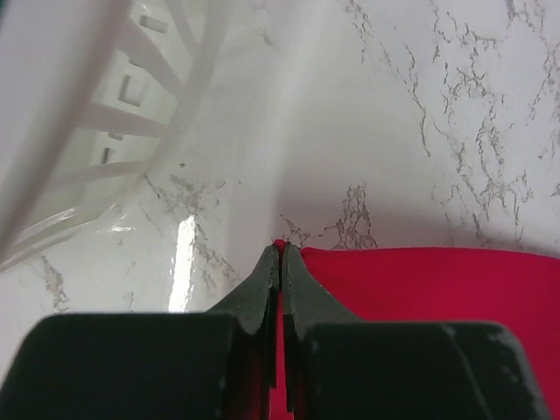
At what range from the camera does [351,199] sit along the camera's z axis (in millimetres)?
219

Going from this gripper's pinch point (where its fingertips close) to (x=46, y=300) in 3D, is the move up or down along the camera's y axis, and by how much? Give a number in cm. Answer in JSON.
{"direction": "down", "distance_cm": 3.8}

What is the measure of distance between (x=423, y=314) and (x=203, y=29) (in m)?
0.221

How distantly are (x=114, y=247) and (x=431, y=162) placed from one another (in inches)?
8.19

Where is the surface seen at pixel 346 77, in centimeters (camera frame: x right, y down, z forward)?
(3.8, -8.2, 21.0)

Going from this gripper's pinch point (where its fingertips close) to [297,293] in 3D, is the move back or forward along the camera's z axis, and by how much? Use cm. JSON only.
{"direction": "back", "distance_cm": 5.8}

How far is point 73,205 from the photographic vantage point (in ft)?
0.675

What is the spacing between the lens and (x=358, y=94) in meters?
0.211

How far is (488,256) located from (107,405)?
0.240m

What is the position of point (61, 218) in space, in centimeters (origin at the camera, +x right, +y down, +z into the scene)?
(-13.6, 0.4, 20.7)

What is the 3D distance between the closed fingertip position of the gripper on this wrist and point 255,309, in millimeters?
69

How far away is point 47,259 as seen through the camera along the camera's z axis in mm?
211

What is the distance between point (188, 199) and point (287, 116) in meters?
0.080

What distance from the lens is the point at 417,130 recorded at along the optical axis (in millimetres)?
216

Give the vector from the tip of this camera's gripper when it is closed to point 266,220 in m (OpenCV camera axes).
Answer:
(-0.010, -0.013, 0.067)

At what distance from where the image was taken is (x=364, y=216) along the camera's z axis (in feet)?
0.723

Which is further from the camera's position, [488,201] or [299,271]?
[488,201]

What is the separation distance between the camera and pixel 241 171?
0.696 ft

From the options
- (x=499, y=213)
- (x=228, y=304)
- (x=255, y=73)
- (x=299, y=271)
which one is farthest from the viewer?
(x=499, y=213)

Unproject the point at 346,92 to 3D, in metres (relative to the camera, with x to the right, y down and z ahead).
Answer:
(0.038, -0.074, 0.211)

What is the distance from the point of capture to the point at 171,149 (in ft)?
0.681

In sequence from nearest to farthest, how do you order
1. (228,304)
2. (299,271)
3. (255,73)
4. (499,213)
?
(228,304), (299,271), (255,73), (499,213)

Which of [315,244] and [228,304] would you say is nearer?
[228,304]

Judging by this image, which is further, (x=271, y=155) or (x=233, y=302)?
(x=271, y=155)

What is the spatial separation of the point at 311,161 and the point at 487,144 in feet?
0.379

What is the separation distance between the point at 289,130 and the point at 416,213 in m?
0.099

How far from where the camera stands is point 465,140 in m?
0.219
